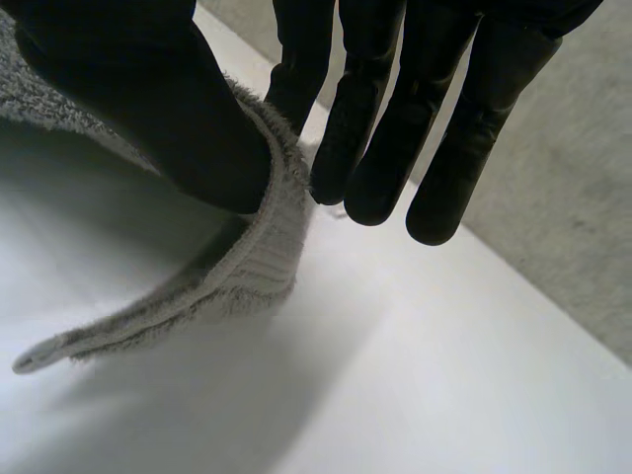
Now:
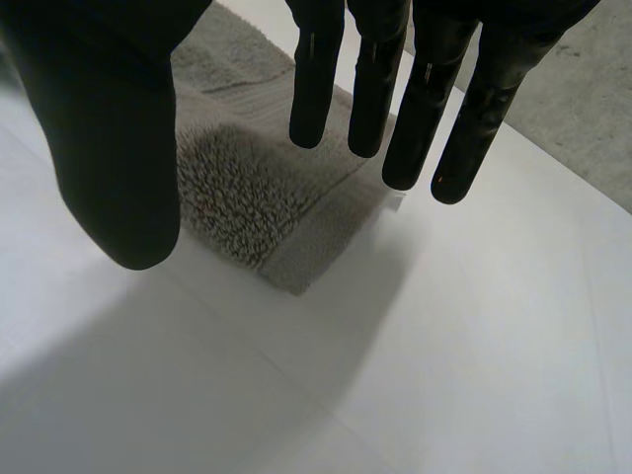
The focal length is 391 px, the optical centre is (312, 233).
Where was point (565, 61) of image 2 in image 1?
[581, 235]
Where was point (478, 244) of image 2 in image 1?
[507, 423]
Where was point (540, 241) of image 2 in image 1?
[565, 418]
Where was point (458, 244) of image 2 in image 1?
[489, 424]
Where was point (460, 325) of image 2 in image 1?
out of view
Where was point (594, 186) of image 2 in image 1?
[611, 350]
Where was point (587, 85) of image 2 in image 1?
[602, 258]
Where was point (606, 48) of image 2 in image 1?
[619, 231]
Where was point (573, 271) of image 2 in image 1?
[600, 456]
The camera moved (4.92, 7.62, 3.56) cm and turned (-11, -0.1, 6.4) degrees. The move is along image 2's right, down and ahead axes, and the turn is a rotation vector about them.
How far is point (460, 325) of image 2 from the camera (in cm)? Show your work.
Match in image 1: out of view, so can't triangulate
Estimated depth ~ 28.9 cm
